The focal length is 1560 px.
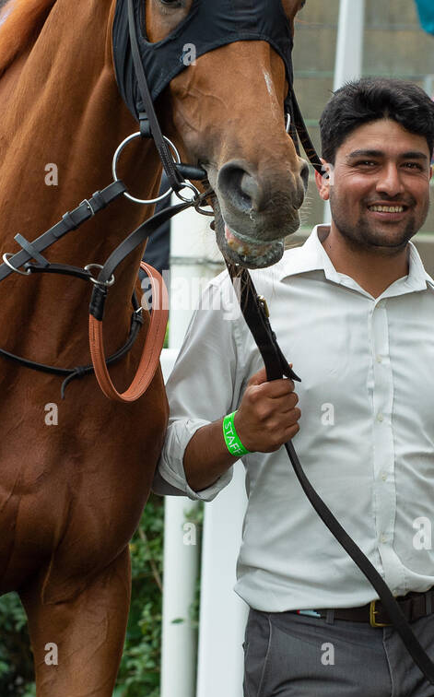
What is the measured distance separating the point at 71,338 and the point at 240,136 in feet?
2.28

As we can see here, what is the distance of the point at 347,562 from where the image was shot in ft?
9.84

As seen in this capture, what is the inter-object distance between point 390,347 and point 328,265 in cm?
20

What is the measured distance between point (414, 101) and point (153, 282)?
0.67m

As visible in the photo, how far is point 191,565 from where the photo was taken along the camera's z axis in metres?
4.52

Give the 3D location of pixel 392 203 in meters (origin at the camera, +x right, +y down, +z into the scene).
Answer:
(0.34, -0.28, 3.02)

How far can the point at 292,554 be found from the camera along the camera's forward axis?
305cm

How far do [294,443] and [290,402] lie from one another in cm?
23

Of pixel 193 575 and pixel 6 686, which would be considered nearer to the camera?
pixel 193 575

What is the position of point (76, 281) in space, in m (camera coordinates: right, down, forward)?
(-0.27, -0.13, 2.94)

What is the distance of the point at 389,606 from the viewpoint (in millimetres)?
2903

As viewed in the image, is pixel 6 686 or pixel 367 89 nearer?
pixel 367 89

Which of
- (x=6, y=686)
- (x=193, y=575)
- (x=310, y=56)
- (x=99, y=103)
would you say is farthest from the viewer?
(x=310, y=56)

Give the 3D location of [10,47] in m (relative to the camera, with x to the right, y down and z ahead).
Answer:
(-0.40, -0.59, 3.03)

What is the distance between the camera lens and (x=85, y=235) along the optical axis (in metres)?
2.89

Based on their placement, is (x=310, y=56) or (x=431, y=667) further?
(x=310, y=56)

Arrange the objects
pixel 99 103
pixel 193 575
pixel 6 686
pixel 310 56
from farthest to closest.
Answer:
pixel 310 56 → pixel 6 686 → pixel 193 575 → pixel 99 103

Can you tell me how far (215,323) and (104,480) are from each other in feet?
1.25

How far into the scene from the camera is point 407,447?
3045 mm

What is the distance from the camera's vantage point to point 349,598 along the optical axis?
2977 millimetres

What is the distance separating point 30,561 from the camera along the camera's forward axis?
3.02 m

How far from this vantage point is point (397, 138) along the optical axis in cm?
303

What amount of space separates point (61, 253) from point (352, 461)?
694 millimetres
